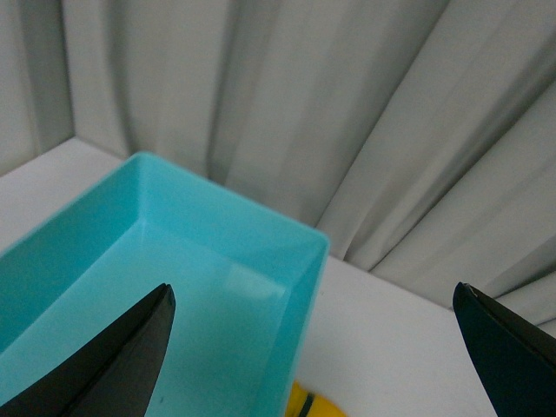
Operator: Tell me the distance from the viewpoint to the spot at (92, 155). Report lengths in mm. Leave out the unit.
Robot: 521
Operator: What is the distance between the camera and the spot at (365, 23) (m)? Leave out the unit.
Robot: 0.313
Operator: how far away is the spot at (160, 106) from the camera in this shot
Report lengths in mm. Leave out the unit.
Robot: 436
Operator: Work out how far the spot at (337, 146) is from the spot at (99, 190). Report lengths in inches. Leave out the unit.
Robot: 10.3
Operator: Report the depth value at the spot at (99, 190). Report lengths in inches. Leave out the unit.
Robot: 13.7
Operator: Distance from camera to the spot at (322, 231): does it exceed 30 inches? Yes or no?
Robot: no
